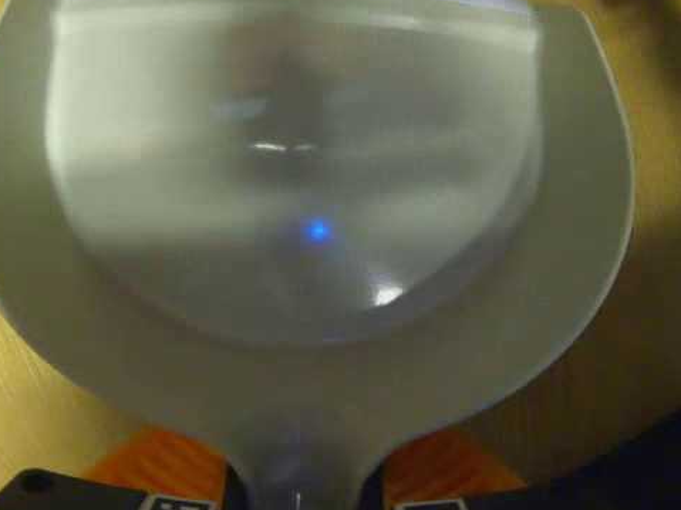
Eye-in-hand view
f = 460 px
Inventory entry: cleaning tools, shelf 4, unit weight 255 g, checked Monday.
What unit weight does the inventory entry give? 255 g
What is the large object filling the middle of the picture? It is a grey dustpan.
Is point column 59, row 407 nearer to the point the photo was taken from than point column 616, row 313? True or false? true
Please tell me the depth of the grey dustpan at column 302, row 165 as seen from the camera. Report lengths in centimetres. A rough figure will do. 14 cm
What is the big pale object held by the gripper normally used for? Collecting swept-up dirt
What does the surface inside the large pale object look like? It looks smooth and glossy, with blurry reflections on it.
